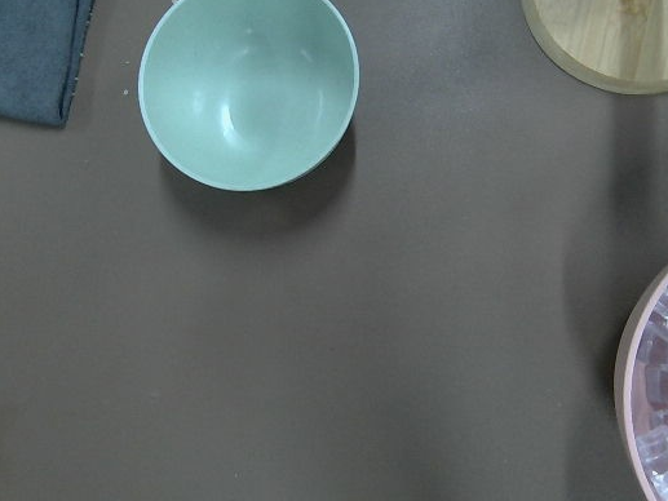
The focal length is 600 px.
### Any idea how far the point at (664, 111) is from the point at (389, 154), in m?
Best guess: 0.18 m.

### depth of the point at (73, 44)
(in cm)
It's about 42 cm away.

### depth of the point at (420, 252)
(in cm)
I'd say 39 cm.

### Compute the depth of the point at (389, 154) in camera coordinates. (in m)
Depth: 0.40 m.

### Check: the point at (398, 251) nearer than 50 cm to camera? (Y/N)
Y

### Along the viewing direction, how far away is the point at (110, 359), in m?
Approximately 0.41 m.

